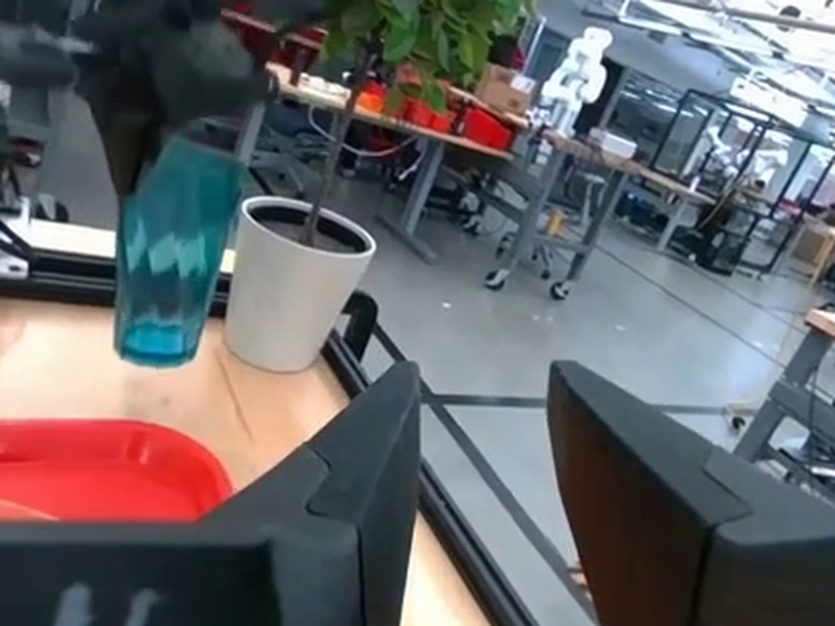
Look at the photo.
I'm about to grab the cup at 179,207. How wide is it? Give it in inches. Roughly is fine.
About 3 inches
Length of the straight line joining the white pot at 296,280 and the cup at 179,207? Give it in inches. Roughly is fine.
About 6 inches
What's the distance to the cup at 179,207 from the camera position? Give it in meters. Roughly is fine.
About 0.44 meters
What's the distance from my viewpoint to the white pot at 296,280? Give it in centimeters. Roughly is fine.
About 58 centimeters
